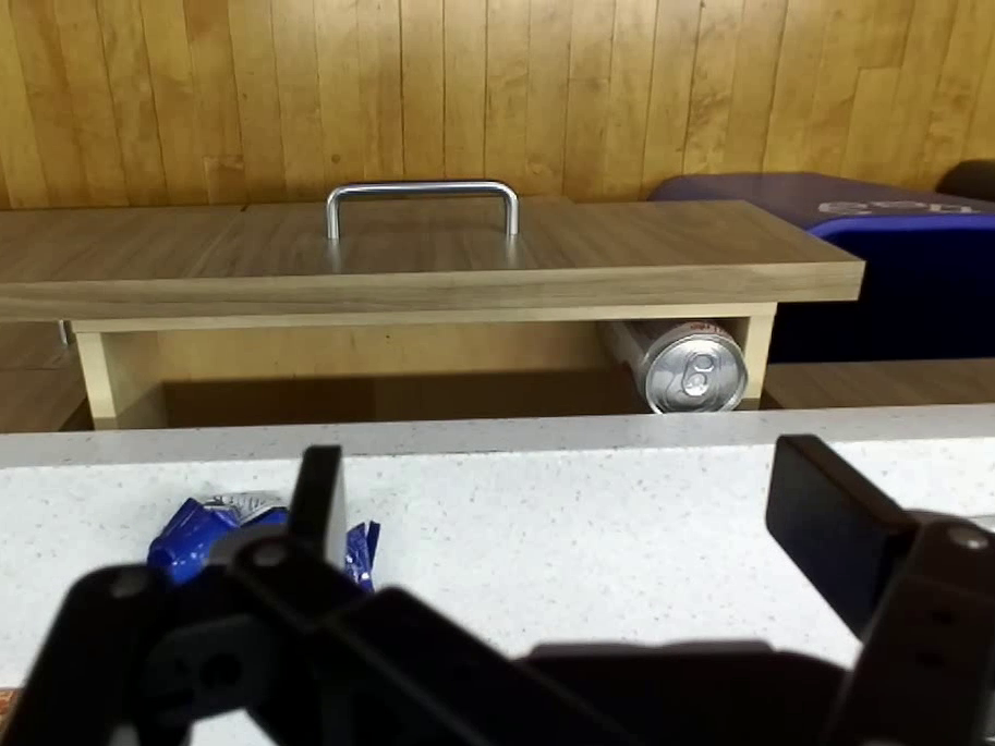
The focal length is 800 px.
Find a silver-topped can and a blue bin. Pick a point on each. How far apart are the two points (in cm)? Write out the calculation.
Silver-topped can: pixel (684, 357), depth: about 41.7 cm
Blue bin: pixel (980, 284), depth: about 75.6 cm
Offset in the image plane: about 40.5 cm
Depth offset = 75.6 - 41.7 = 33.9 cm
Distance = sqrt(offset in the image plane^2 + depth offset^2) = sqrt(40.5^2 + 33.9^2) = 52.8 cm
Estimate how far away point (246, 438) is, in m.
0.391
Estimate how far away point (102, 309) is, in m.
0.388
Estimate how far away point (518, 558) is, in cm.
39.8
